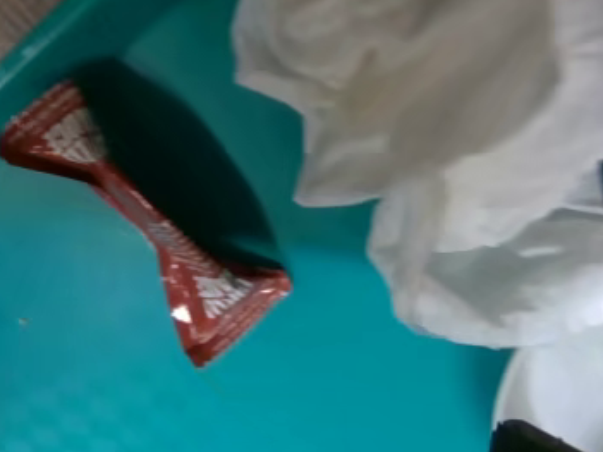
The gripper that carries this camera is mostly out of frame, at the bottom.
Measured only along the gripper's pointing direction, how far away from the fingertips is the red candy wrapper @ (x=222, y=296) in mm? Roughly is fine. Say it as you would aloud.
Fifty-nine millimetres.

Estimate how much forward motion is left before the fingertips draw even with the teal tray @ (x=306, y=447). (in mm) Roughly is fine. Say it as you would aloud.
Eighty-three millimetres.

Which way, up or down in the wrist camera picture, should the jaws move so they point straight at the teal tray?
Down.

